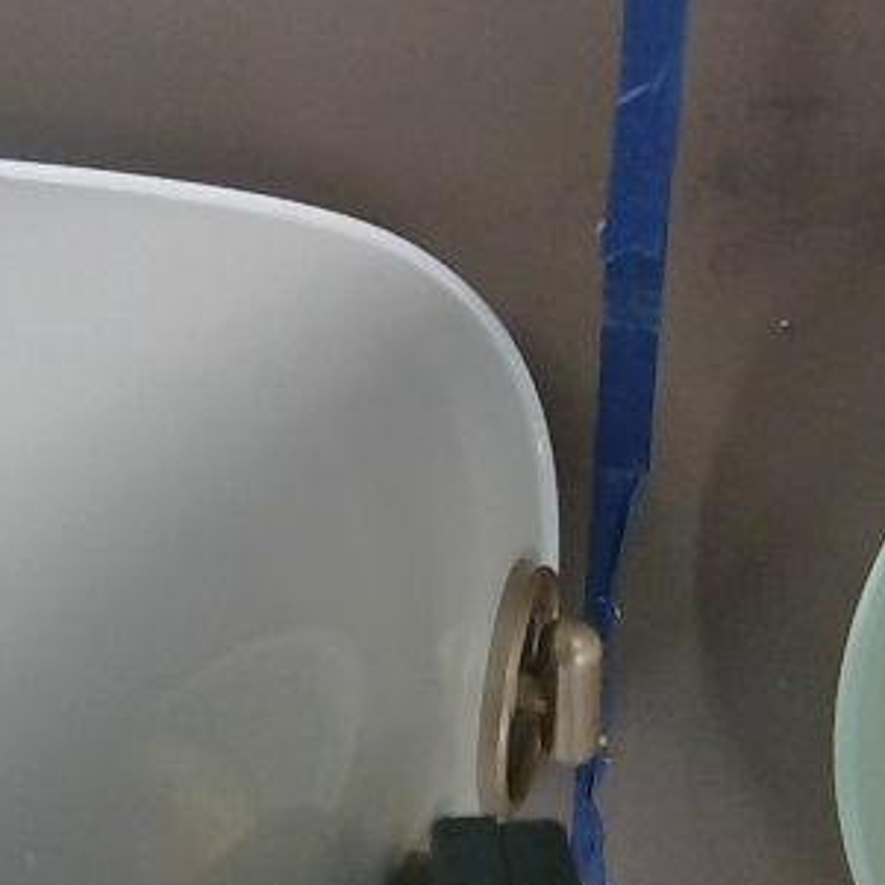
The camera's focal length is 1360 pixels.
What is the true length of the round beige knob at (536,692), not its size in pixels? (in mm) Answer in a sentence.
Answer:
The physical length of the round beige knob at (536,692) comes to roughly 33 millimetres.
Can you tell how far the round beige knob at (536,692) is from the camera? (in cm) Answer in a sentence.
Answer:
Along the camera's viewing axis, the round beige knob at (536,692) is 20.9 centimetres out.
